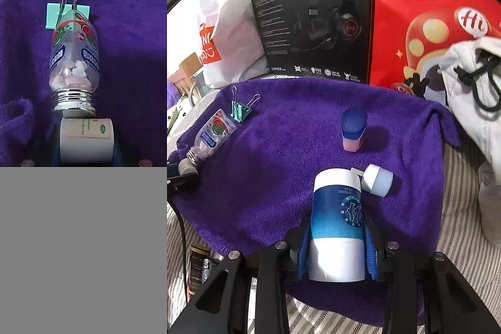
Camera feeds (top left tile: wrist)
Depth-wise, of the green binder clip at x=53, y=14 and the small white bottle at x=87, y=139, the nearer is the small white bottle.
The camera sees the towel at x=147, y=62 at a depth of 16.4 cm.
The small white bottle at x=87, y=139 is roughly 3.0 cm across.
